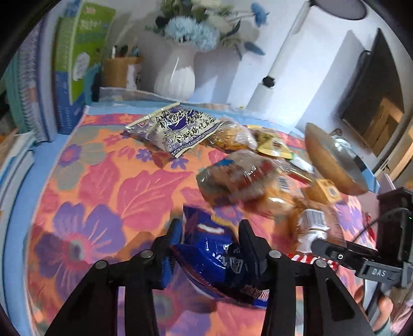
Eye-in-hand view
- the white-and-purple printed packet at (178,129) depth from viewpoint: 8.7 inches
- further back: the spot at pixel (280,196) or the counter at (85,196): the spot at pixel (280,196)
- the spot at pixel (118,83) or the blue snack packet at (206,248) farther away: the spot at pixel (118,83)
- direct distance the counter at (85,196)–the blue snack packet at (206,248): 6.0 inches
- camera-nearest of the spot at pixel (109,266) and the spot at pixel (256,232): the spot at pixel (109,266)
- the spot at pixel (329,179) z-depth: 11.8 inches
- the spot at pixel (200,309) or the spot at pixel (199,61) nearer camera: the spot at pixel (200,309)
